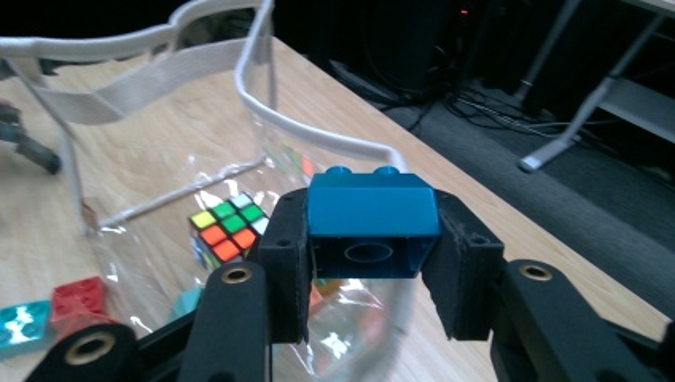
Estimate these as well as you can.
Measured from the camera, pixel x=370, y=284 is 33.1 cm away.
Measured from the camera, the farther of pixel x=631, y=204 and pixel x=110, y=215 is pixel x=631, y=204.
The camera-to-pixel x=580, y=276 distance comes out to 37.5 cm.
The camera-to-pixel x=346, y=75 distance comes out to 179.7 cm.
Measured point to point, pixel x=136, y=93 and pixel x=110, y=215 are 16.0 cm apart.
